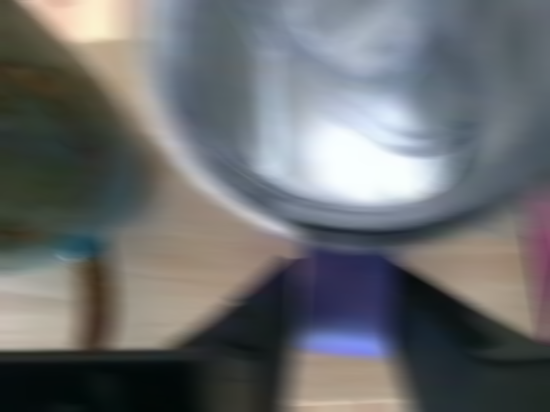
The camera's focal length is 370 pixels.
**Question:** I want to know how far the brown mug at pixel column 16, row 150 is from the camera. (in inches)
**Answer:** about 4.2 inches

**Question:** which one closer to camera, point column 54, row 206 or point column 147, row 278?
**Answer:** point column 54, row 206

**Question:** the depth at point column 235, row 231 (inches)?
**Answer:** about 8.8 inches

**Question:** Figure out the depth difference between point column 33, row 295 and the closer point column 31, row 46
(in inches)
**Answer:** about 4.4 inches

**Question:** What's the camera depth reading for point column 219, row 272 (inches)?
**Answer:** about 8.7 inches

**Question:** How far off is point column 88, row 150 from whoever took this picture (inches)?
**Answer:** about 5.3 inches

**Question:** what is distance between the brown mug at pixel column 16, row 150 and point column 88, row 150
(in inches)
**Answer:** about 1.2 inches

